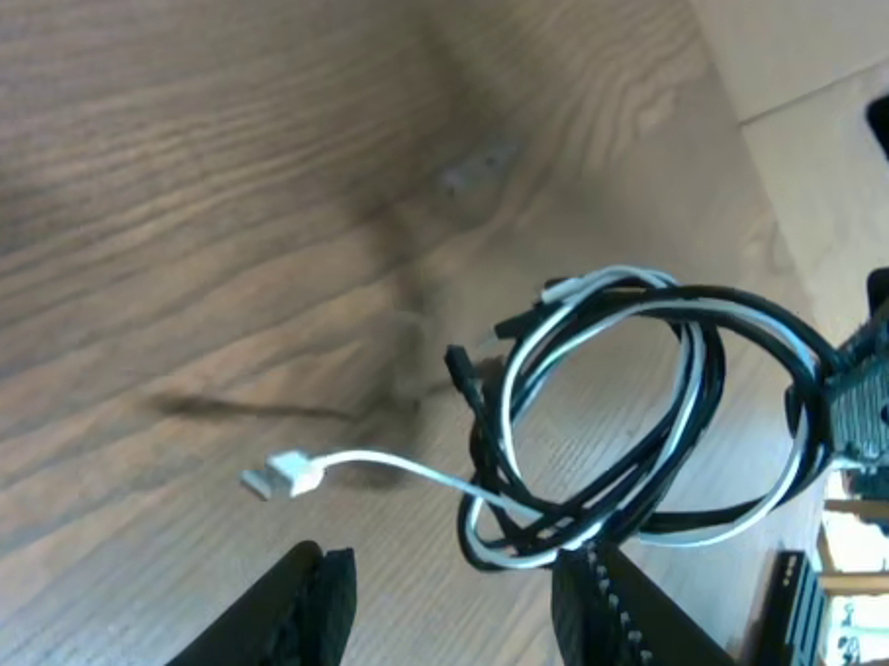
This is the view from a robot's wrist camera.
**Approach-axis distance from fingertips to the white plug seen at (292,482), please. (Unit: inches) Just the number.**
4.8

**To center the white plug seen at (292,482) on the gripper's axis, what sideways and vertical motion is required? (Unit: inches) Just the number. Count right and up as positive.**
-2.4, -3.0

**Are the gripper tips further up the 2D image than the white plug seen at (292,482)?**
no

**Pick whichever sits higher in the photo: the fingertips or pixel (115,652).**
the fingertips

